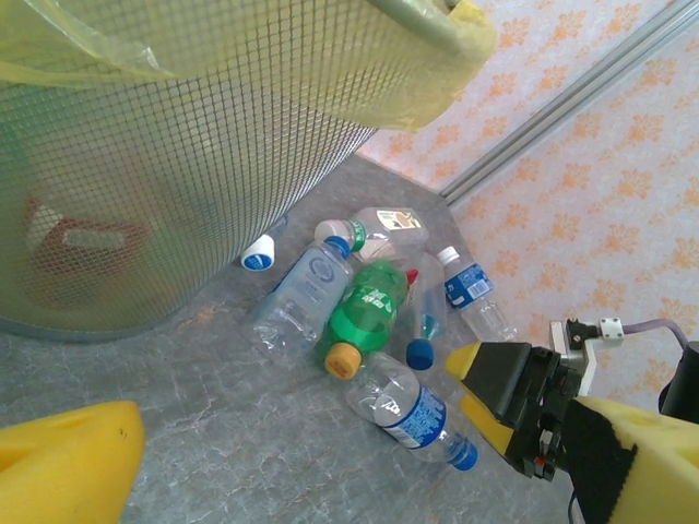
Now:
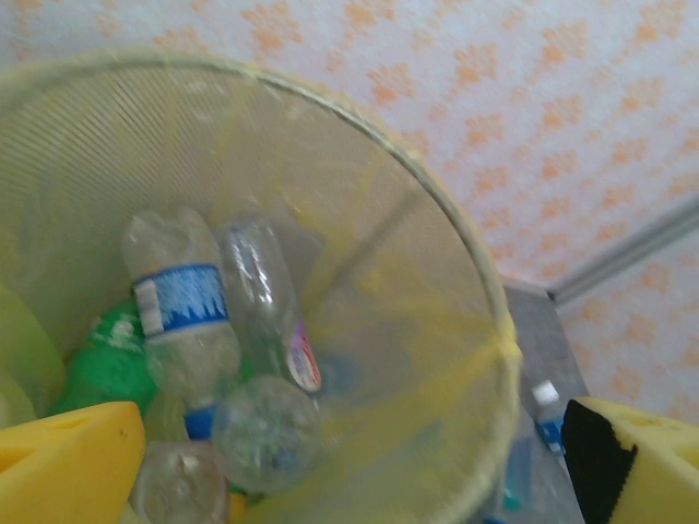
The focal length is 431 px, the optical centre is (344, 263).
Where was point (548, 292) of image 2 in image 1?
[441, 194]
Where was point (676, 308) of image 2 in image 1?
[545, 192]
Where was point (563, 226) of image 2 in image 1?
[455, 117]
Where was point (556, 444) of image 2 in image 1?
[459, 299]
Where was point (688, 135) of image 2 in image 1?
[558, 23]
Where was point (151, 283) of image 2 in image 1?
out of view
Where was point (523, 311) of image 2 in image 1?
[422, 201]
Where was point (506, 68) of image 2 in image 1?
out of view
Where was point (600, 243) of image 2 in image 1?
[484, 141]
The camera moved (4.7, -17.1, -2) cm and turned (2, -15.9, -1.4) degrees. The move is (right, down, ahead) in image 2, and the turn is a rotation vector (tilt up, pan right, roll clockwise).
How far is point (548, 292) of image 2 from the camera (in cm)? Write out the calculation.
In image 1: (441, 194)
Lens distortion: small
Without the rotation = (441, 194) rotated by (-2, 15.9, 1.4) degrees = (580, 207)
Disparity in y = 207 - 292 = -85 px
Pixels from centre = 207 - 263 = -56 px
Depth = (focal length * move down - pixels from centre * move ahead) / disparity = (431 * (-17.1) - (-56) * (-2)) / (-85) = (-7370.1 - 112) / (-85) = -7482.1 / (-85) = 88.0 cm
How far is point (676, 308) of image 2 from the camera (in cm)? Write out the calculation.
In image 1: (545, 192)
Lens distortion: small
Without the rotation = (545, 192) rotated by (-2, 15.9, 1.4) degrees = (718, 202)
Disparity in y = 202 - 308 = -106 px
Pixels from centre = 202 - 263 = -61 px
Depth = (focal length * move down - pixels from centre * move ahead) / disparity = (431 * (-17.1) - (-61) * (-2)) / (-106) = (-7370.1 - 122) / (-106) = -7492.1 / (-106) = 70.7 cm
